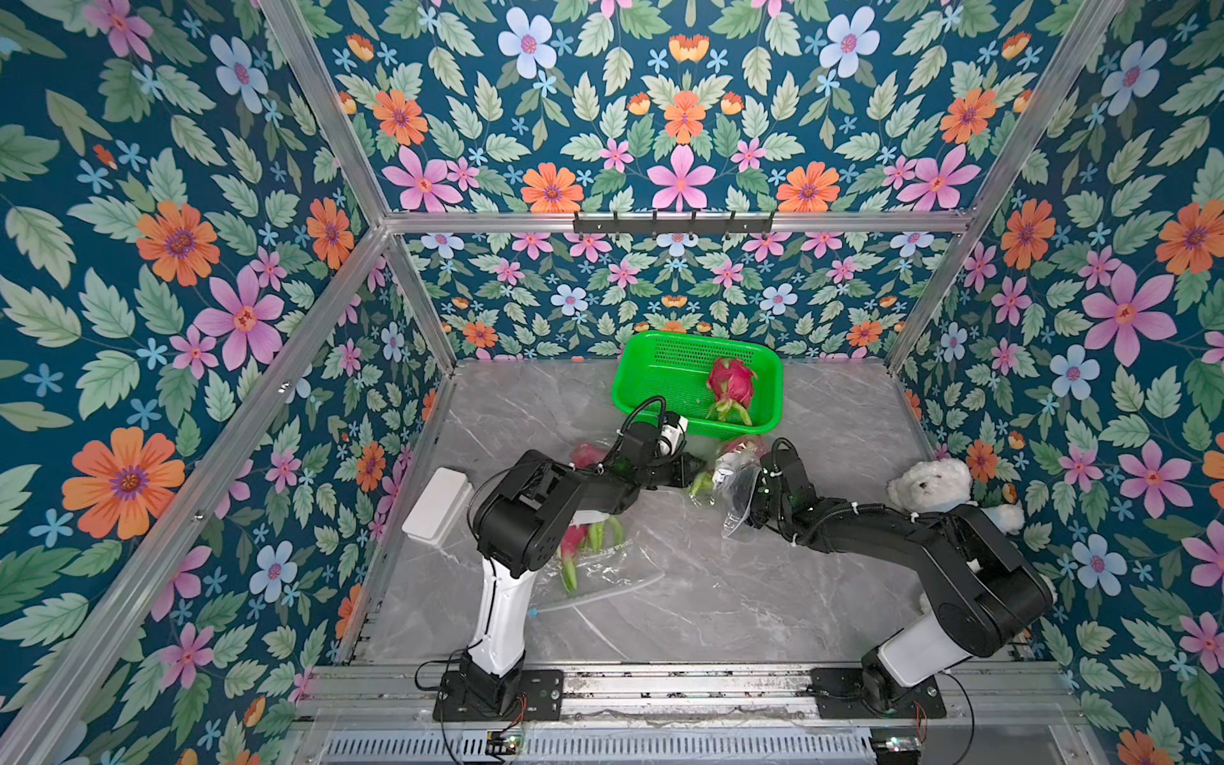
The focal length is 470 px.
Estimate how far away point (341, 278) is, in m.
0.822
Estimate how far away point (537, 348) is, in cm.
122.4
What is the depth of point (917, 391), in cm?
116.9
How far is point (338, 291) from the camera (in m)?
0.797
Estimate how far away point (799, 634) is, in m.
0.811
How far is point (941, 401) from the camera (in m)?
1.084
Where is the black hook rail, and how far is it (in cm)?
(691, 226), 93.2 cm
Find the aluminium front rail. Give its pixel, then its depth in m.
(352, 714), 0.742 m
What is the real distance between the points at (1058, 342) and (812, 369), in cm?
51.0
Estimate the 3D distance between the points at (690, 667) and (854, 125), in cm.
97.7
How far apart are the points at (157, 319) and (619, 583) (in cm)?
71.1
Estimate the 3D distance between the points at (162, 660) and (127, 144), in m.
0.583
